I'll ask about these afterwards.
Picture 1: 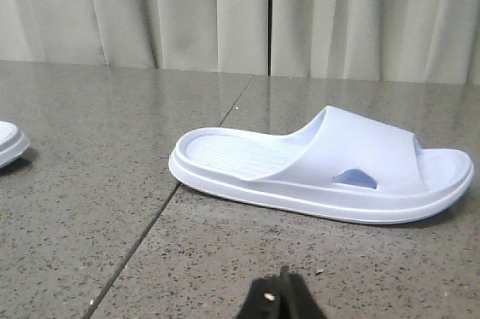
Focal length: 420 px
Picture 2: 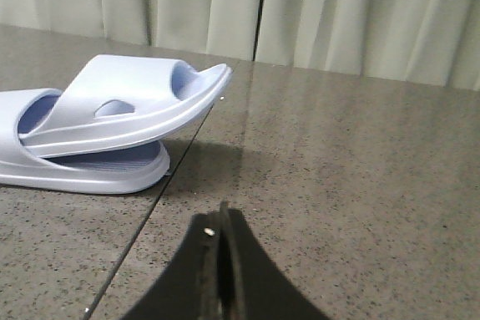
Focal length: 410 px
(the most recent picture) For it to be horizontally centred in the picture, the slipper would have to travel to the right.
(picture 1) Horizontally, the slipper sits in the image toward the right.
